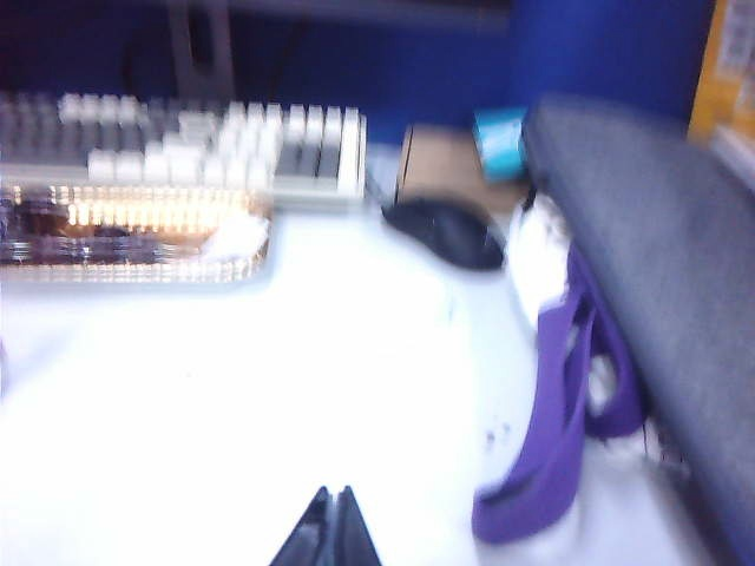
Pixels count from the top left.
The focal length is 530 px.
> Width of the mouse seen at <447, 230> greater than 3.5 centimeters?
yes
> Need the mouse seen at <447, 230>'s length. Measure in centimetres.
10.1
